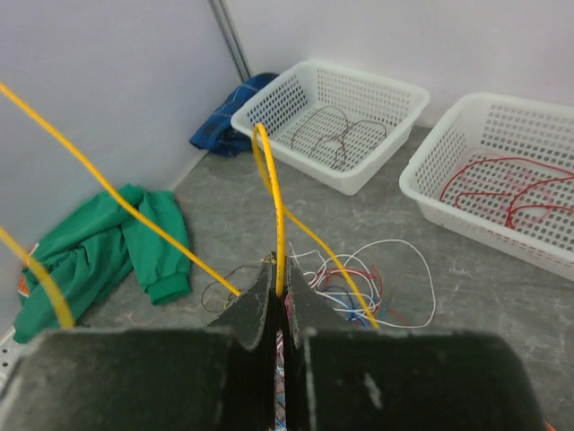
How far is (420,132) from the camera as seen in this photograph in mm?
737

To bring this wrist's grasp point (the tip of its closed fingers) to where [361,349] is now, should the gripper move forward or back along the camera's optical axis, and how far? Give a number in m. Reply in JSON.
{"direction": "back", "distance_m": 0.116}

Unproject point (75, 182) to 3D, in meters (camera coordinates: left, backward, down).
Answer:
(0.442, -0.734, -0.071)

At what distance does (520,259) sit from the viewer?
0.52m

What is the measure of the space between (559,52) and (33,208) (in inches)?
37.78

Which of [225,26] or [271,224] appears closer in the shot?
[271,224]

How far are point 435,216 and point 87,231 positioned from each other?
64.2cm

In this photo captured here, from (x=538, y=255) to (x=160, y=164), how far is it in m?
0.79

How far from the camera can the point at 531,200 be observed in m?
0.57

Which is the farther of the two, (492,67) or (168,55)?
(168,55)

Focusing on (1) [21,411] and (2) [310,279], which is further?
(2) [310,279]

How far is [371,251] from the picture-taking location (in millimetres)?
599

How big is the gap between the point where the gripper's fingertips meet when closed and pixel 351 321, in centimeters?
42.0

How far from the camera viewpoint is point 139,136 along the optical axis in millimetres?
810

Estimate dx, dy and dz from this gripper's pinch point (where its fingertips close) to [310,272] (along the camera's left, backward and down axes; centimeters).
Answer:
(-4.6, -45.9, 7.6)

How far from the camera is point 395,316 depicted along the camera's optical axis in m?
0.52

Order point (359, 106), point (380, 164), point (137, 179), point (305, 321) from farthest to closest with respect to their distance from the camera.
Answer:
point (137, 179)
point (359, 106)
point (380, 164)
point (305, 321)

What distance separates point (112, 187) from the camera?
79.9 cm

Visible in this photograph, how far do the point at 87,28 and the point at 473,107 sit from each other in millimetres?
727

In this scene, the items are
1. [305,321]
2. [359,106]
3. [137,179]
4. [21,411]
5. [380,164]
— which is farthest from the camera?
[137,179]

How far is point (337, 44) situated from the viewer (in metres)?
0.75

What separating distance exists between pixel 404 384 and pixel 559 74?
2.350ft

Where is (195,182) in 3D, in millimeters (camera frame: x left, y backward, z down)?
(213, -838, -80)

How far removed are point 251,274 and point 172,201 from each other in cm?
26.6

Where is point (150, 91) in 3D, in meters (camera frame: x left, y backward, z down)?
(0.308, -0.794, -0.285)

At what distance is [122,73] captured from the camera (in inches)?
28.87

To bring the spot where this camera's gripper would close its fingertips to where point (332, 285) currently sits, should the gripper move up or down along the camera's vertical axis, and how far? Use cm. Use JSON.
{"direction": "down", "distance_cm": 9.5}
